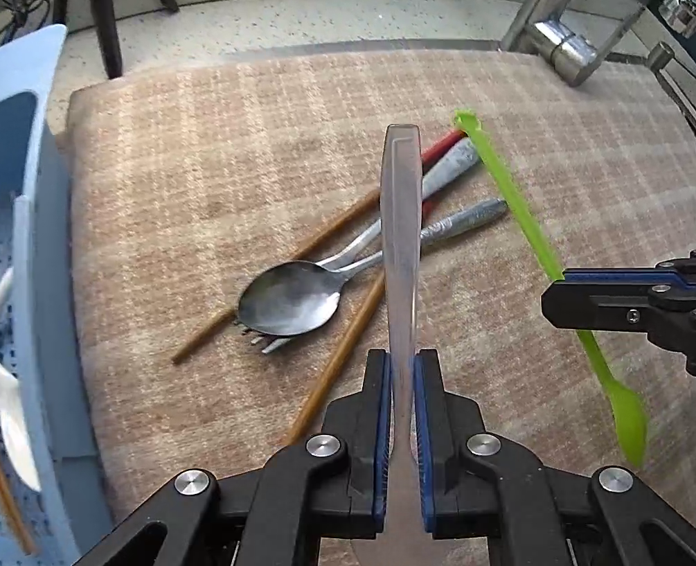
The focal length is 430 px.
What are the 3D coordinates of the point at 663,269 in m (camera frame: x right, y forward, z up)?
(0.120, 0.131, 0.003)

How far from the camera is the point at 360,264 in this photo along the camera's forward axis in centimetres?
20.6

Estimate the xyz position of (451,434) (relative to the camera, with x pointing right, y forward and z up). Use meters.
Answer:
(0.021, 0.085, -0.033)

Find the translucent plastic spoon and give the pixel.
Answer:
[399, 221]

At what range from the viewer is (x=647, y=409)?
0.20 m

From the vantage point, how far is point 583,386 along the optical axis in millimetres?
205

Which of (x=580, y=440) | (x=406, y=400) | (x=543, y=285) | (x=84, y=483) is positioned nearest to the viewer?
(x=406, y=400)

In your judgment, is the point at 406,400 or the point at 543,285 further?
the point at 543,285

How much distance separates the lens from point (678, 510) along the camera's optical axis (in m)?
0.18

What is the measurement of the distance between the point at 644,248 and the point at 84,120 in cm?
38.6

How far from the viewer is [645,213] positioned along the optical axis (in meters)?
0.26

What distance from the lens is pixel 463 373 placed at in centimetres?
20.0

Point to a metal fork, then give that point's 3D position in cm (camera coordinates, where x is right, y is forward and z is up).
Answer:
(465, 217), at (6.4, 22.6, 3.6)

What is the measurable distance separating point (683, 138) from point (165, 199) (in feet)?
1.48

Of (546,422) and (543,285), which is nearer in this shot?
(546,422)

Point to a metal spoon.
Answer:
(299, 301)

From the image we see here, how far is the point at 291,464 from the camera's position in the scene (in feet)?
0.26

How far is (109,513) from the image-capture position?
0.505ft

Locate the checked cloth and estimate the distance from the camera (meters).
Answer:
[604, 179], 0.262 meters

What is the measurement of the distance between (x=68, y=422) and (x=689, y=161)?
1.633 feet

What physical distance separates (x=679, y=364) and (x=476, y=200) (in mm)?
180
